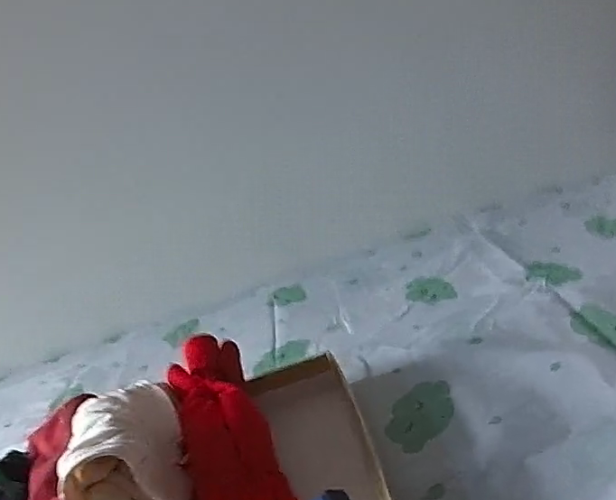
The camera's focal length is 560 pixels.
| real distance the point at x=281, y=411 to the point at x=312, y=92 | 36 centimetres |
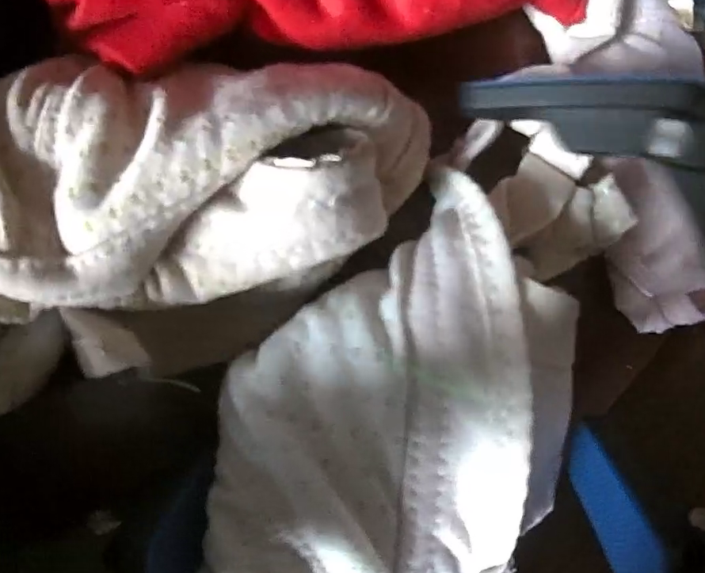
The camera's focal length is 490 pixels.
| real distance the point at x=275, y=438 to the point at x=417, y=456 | 3 centimetres |
